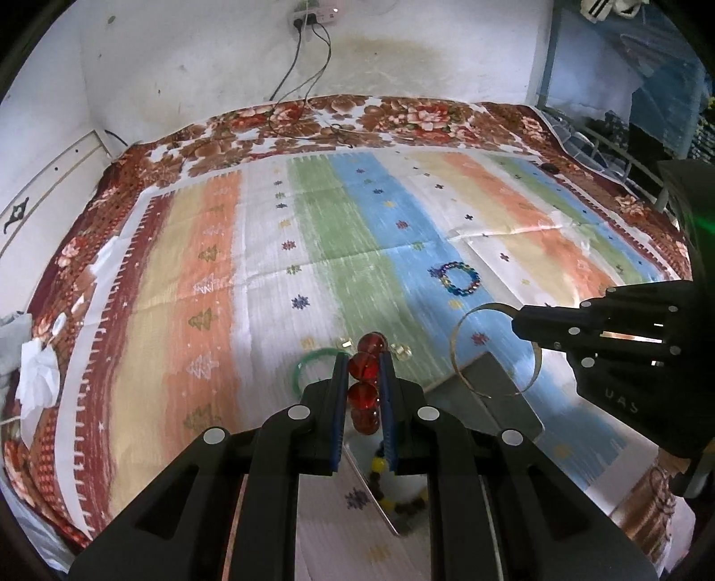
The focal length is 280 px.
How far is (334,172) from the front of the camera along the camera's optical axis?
58.0cm

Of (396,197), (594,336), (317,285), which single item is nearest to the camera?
(594,336)

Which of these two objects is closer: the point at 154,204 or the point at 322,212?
the point at 322,212

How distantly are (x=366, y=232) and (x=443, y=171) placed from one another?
0.34 metres

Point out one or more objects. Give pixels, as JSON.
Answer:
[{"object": "clear box", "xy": [510, 388]}, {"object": "red bead bracelet", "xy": [365, 385]}]

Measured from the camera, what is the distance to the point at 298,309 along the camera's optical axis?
332 millimetres

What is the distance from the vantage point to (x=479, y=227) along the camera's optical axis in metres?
0.46

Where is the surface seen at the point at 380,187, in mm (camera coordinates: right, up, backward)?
(37, 223, -539)

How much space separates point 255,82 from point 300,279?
954mm

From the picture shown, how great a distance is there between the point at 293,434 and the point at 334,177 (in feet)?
1.92

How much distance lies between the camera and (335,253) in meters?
0.40

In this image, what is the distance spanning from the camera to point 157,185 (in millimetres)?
576

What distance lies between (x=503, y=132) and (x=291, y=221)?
102.7 cm

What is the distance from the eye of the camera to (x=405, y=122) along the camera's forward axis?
0.84 metres

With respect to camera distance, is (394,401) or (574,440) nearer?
(394,401)

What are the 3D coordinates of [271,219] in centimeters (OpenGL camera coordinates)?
(-16.1, 13.5, -45.6)

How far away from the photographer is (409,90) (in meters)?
0.92

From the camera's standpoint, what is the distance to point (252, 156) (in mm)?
656
